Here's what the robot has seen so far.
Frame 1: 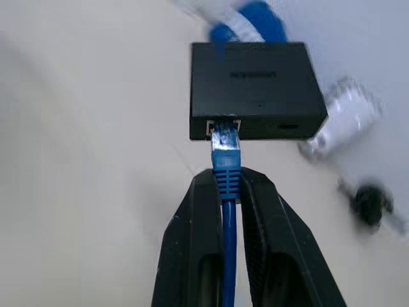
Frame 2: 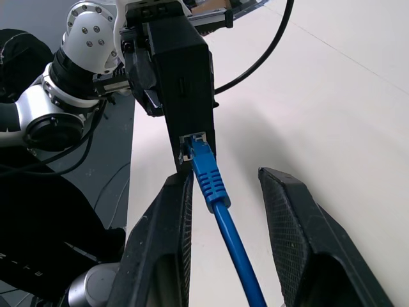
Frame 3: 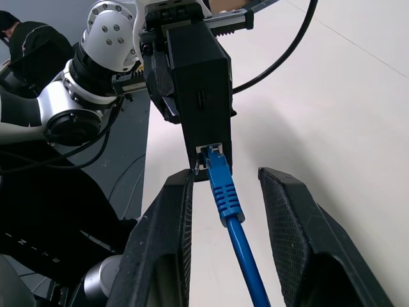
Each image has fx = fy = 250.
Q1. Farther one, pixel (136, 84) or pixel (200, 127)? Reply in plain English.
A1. Pixel (136, 84) is more distant.

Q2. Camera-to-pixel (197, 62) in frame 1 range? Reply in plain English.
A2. Roughly 10.9 centimeters from the viewpoint.

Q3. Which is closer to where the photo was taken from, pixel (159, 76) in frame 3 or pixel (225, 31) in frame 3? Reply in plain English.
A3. Pixel (159, 76) in frame 3 is closer.

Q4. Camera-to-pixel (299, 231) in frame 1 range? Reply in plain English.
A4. 6.5 centimeters, roughly.

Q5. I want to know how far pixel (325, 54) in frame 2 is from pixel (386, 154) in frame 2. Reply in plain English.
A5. About 21.2 centimeters, straight-line.

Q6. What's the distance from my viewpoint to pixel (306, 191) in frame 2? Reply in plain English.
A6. Estimated at 7.3 centimeters.

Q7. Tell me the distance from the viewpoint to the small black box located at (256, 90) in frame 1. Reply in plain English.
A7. About 10.2 centimeters.

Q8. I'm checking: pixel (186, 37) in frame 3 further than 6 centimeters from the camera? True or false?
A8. True

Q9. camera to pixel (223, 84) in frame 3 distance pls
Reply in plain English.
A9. Maybe 10.9 centimeters.

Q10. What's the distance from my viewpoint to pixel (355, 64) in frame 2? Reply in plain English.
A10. Around 35.1 centimeters.

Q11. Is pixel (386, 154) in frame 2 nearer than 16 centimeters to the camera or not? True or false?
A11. False

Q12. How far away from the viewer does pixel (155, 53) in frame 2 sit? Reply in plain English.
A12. Estimated at 10.6 centimeters.

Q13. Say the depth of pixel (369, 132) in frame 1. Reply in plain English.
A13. I'd say 50.7 centimeters.

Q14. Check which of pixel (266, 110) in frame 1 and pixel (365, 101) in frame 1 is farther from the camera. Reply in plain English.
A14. It would be pixel (365, 101) in frame 1.

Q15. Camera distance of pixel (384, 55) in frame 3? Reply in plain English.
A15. 34.1 centimeters or so.

